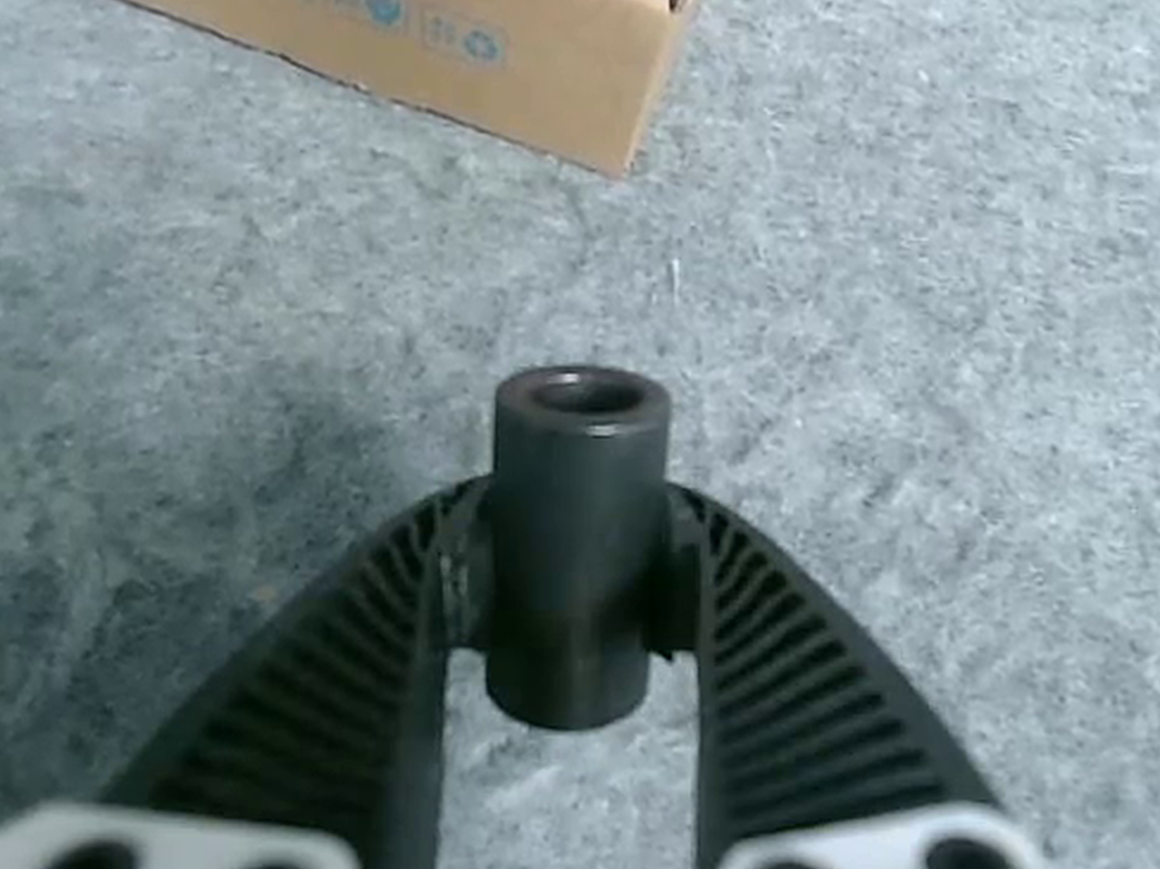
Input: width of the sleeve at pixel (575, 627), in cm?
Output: 1.9 centimeters
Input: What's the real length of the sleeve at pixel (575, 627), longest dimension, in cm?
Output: 4.0 centimeters
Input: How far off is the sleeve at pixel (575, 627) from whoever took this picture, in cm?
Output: 11.5 centimeters
